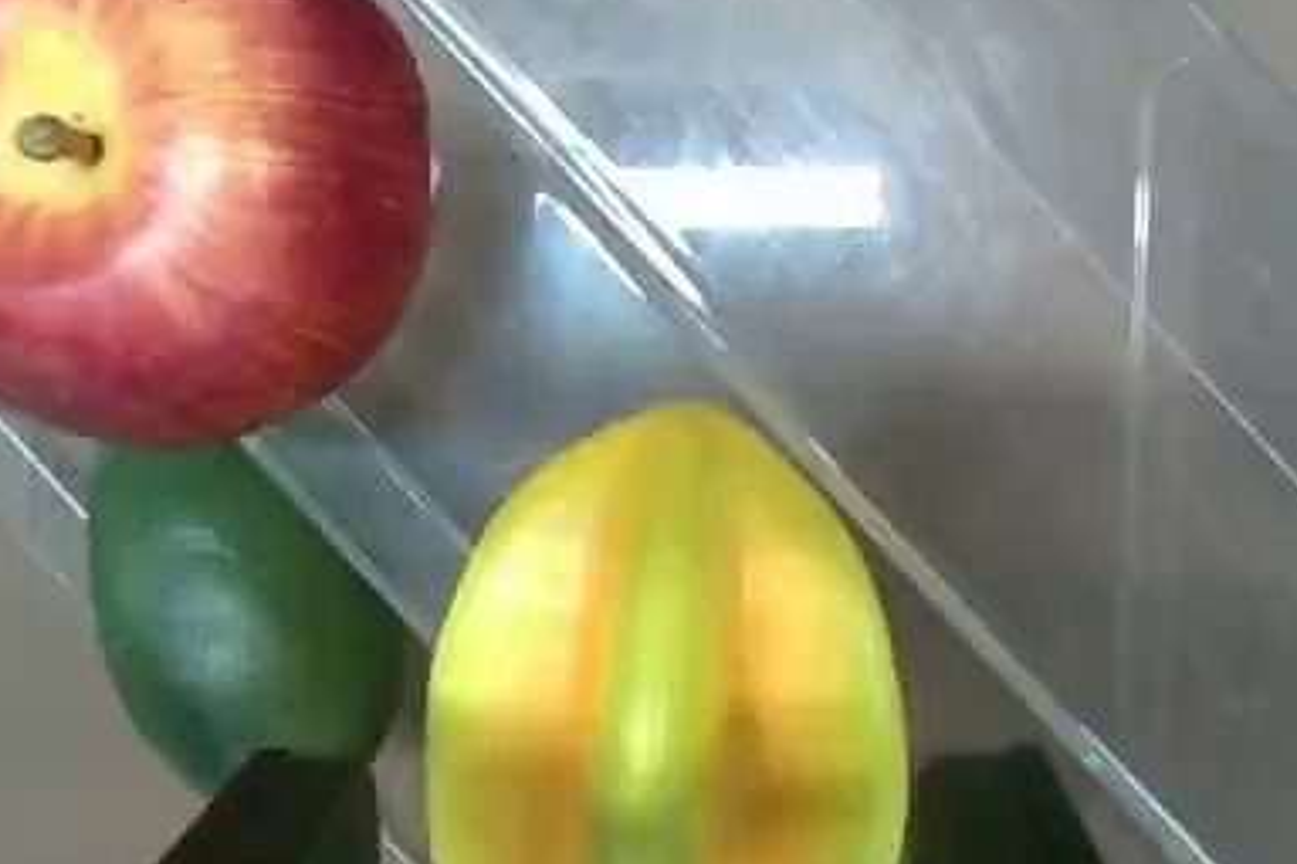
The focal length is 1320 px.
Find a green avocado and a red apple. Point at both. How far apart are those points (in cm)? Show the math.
Green avocado: pixel (242, 635), depth ≈ 24.9 cm
Red apple: pixel (130, 120), depth ≈ 16.5 cm
Gap across the image ≈ 8.4 cm
Depth gap = 24.9 − 16.5 = 8.4 cm
Total distance = √(gap across the image² + depth gap²) = √(8.4² + 8.4²) = 11.9 cm
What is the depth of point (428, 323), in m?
0.325
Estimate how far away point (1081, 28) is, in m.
0.310
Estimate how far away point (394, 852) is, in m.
0.333
